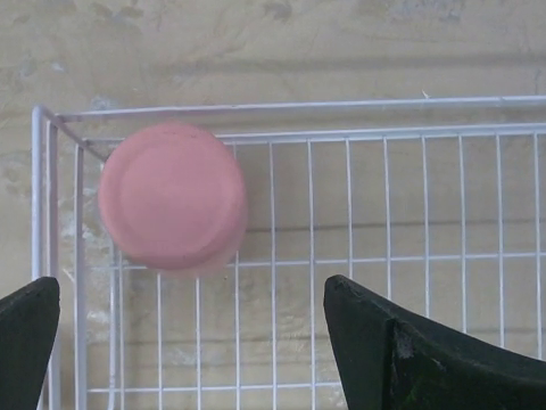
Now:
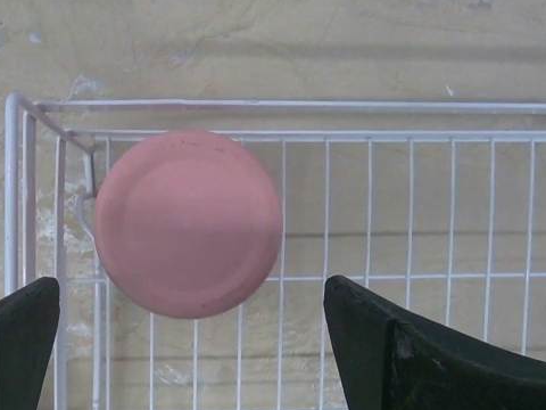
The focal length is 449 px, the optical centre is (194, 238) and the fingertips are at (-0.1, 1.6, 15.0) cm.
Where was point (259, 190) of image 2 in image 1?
[228, 174]
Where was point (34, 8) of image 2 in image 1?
[57, 41]
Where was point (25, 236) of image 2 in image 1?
[49, 234]
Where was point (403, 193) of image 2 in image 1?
[381, 186]
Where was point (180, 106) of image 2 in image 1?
[174, 112]
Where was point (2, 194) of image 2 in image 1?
[31, 198]
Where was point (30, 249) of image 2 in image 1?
[53, 246]
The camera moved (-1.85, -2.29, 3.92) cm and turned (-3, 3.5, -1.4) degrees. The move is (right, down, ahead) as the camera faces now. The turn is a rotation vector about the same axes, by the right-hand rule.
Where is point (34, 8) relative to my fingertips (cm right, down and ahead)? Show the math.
Same point in image 1: (57, 41)
Lens distortion: small
With the camera's turn undone = (57, 41) rotated by (3, -3.5, 1.4) degrees = (28, 4)
Shift in x = 28 - 34 = -6 px, too small to triangulate
Depth ~ 30.4 cm
Right of the camera ~ -11.0 cm
Down from the camera ~ -15.8 cm
Offset = (right, down, depth) - fingertips = (-11.0, -15.8, 30.4) - (-0.1, 1.6, 15.0) = (-10.9, -17.4, 15.4) cm
Between the fingers? no
